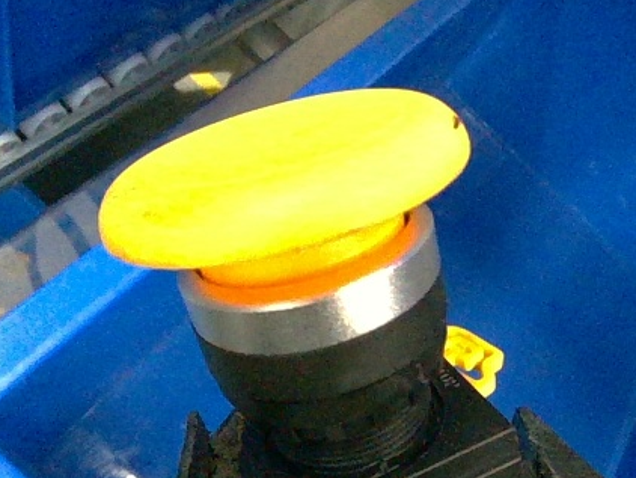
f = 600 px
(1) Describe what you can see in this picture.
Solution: A black rounded part with a silver band fills the middle of the view, and a smooth yellow piece sits on top of it, with some orange underneath. Behind it are smooth blue surfaces, with a small yellow piece lying to the right. At the upper left, past a blue edge, is a strip with a row of greyish bumps.
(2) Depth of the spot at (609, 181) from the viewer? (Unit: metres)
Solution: ~0.502 meters
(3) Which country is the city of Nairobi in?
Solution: Nairobi is in Kenya.
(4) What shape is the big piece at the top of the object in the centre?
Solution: It looks like a flattened oval with rounded edges.
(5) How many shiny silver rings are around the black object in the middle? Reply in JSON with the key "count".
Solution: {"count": 1}
